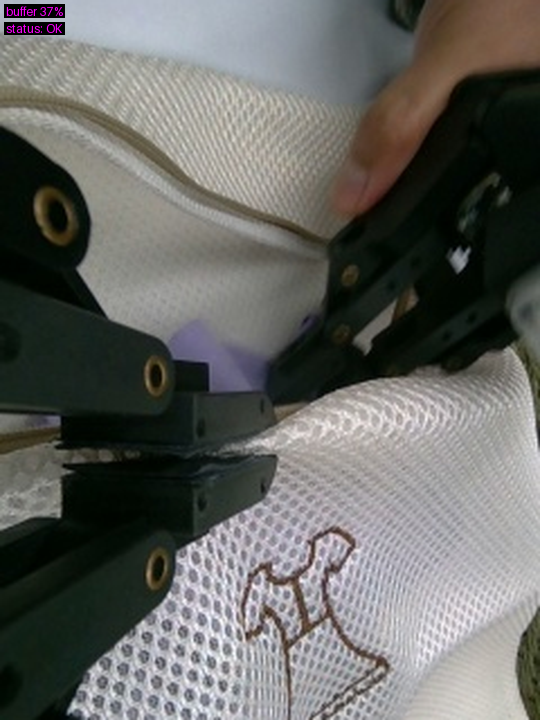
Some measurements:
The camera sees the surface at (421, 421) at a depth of 15.1 cm.
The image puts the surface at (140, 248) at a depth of 17.7 cm.
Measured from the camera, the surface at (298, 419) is 11.6 cm away.
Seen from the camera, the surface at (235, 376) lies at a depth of 19.4 cm.
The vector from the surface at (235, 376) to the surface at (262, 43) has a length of 13.0 cm.
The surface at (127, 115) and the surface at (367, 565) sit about 18.8 cm from each other.
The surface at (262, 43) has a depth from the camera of 19.9 cm.
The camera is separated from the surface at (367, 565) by 19.6 cm.
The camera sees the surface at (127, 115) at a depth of 16.3 cm.
